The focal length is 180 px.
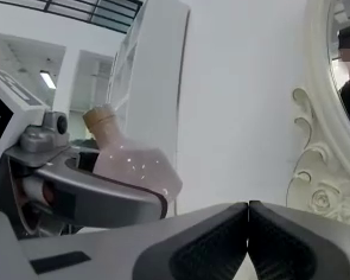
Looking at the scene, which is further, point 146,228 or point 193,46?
point 193,46

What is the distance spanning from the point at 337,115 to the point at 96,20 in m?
3.71

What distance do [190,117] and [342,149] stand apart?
0.64m

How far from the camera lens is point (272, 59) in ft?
1.33

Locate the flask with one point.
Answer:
(136,166)

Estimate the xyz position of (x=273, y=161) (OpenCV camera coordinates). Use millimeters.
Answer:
(239, 62, 404)

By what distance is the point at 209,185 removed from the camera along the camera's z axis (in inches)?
25.76

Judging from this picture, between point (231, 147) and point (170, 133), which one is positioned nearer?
point (231, 147)

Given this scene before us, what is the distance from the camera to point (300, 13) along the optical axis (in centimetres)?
31.1

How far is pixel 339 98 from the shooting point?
0.21 m

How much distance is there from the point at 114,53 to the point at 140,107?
7.989 ft

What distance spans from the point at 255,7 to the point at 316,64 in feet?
1.25

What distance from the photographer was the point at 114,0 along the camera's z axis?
9.589 ft

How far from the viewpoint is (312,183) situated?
26.4 centimetres

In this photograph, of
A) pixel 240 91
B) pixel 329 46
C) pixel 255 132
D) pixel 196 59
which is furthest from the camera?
pixel 196 59

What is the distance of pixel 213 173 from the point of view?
631 millimetres

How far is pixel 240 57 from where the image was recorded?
52.5cm

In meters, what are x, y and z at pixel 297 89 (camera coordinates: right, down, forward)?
(0.229, -0.096, 0.280)
